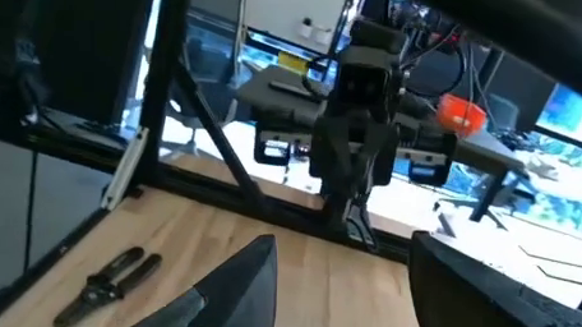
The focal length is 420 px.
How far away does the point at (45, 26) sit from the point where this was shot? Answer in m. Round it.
2.5 m
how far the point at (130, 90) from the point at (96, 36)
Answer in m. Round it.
0.4 m
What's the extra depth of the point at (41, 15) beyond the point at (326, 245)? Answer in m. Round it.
1.7 m
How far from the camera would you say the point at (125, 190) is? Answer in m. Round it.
0.7 m
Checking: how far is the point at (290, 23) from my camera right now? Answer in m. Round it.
2.7 m
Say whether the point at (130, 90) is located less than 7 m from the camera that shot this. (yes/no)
yes
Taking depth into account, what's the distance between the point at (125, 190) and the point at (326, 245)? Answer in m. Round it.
0.4 m
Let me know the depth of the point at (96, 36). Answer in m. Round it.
2.5 m
